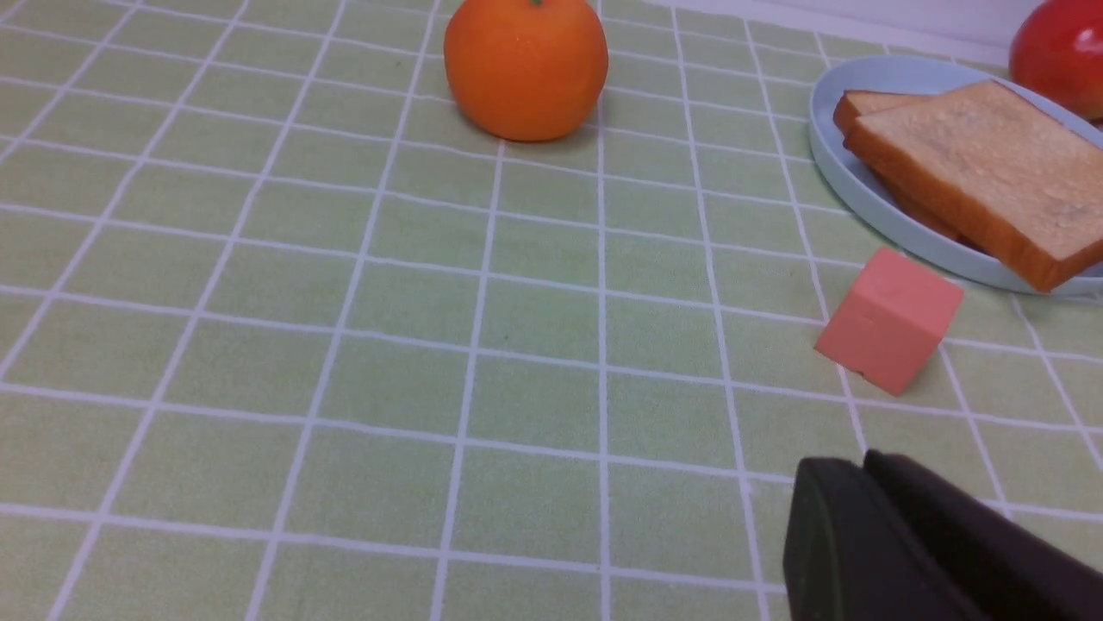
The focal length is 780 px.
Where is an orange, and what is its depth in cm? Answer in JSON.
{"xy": [526, 67], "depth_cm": 33.5}
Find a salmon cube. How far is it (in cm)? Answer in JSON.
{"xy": [889, 320], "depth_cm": 28.4}
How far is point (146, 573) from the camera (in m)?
0.21
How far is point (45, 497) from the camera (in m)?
0.21
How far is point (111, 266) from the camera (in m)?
0.28
